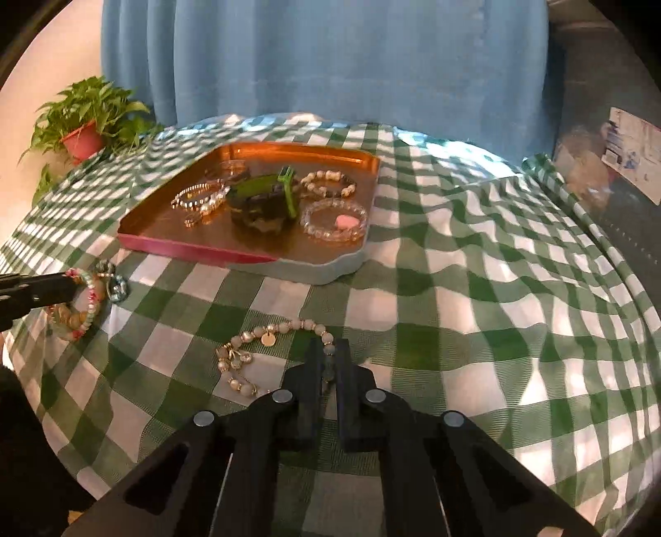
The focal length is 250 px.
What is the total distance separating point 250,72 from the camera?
0.406 m

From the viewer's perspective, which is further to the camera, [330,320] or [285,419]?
[330,320]

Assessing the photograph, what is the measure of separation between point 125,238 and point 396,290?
0.240 m

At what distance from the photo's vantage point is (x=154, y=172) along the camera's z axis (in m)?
0.320

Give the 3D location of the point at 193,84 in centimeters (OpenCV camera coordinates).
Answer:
(-34.5, -50.0, 43.1)

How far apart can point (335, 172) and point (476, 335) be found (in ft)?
0.764

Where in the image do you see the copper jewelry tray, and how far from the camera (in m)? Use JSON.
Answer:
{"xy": [165, 244], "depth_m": 0.172}

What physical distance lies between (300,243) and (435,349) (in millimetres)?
125

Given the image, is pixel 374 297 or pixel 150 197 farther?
pixel 150 197

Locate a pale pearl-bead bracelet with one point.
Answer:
(264, 355)

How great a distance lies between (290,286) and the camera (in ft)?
0.532

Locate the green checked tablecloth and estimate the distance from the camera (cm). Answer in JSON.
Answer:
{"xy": [454, 289], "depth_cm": 16.1}

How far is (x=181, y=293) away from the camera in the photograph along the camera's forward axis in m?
0.155

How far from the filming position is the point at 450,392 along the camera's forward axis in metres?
0.108

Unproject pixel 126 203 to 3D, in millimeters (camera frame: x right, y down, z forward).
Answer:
(-273, -104, 248)

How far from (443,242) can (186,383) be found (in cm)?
21.5

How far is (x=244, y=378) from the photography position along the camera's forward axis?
11.8 cm

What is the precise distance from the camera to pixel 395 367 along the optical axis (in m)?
0.123

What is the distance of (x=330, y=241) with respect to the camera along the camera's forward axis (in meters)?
0.197
